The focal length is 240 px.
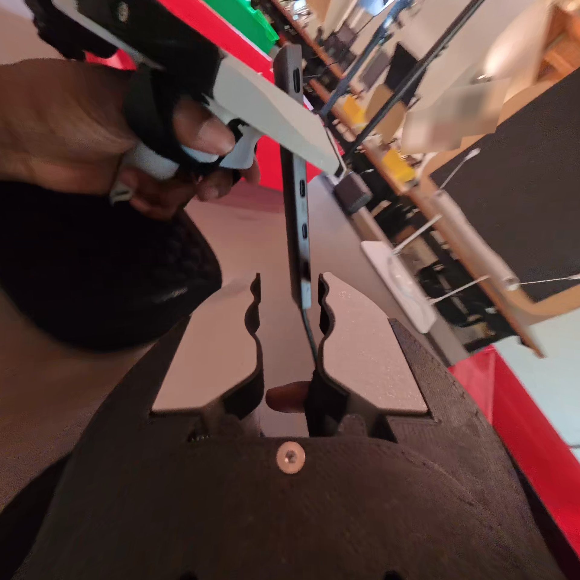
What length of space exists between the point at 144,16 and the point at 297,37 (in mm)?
2784

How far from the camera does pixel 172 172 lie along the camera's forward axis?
0.147 m

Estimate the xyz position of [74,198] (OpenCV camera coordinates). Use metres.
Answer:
(-0.141, -0.060, 0.160)

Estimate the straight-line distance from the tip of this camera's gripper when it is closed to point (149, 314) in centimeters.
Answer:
9.2

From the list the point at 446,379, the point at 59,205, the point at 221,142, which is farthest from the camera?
the point at 59,205

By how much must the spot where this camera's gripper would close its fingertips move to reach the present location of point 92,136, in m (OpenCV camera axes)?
(-0.092, -0.063, -0.031)

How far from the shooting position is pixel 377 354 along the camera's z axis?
0.079m

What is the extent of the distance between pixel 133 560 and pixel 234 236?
0.259 metres

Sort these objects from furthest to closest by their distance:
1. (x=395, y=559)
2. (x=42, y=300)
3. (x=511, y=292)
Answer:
(x=511, y=292) > (x=42, y=300) > (x=395, y=559)

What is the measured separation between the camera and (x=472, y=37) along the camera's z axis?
3512 mm

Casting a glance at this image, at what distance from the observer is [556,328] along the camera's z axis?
3.360 metres

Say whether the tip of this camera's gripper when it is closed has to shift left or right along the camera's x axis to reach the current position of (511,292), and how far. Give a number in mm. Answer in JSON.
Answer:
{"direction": "right", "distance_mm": 370}

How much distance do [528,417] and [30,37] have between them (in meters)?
0.699

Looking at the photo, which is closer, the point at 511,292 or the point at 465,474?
the point at 465,474

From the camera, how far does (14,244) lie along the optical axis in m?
0.129

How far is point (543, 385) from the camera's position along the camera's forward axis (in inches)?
138.25

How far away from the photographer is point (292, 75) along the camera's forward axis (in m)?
0.102

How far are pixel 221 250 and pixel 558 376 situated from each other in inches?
201.71

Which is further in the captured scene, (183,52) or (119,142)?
(119,142)

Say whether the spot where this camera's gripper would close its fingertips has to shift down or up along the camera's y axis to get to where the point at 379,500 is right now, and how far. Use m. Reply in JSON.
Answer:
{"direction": "down", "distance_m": 0.046}

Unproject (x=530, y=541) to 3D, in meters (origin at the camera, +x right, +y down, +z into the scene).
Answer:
(0.042, 0.044, 0.043)

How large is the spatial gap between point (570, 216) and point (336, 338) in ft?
1.717

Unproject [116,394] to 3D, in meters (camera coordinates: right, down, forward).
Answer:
(-0.047, 0.028, 0.066)

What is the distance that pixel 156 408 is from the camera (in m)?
0.062

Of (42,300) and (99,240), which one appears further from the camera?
(99,240)

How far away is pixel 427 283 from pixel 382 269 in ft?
4.276

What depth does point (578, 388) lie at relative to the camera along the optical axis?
10.821 feet
